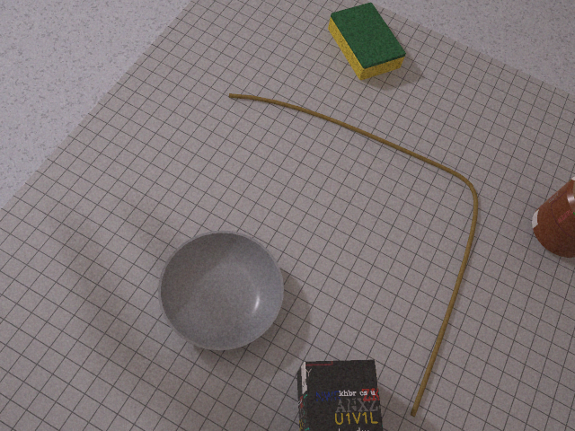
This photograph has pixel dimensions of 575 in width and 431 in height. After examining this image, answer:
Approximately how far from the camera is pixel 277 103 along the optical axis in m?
0.740

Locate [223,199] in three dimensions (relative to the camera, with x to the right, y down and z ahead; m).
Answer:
(-0.080, -0.019, 0.673)

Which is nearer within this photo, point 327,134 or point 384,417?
point 384,417

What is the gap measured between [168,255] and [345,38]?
395mm

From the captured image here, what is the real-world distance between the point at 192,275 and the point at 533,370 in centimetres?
40.2

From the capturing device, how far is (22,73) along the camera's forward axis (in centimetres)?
168.4

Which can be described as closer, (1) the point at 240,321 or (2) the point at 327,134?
(1) the point at 240,321

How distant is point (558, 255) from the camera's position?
676mm

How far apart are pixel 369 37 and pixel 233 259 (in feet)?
1.246

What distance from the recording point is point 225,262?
2.074 ft

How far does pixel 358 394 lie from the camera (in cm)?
51.9

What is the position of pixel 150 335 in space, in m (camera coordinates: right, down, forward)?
(-0.150, 0.131, 0.593)

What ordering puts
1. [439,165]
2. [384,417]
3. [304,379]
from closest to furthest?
[304,379], [384,417], [439,165]

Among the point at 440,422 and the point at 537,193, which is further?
the point at 537,193

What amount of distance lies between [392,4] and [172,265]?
5.462 feet

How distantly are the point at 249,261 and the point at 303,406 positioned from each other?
17.4 cm

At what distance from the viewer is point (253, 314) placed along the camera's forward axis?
23.88 inches

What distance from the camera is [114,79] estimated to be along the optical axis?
170.6cm

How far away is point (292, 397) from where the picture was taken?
0.579 metres

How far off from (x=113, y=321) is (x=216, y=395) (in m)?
0.140

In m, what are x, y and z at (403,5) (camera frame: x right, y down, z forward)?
(0.421, -0.760, 1.966)

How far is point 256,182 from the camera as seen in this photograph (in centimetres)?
68.8

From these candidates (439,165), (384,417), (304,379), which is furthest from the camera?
(439,165)
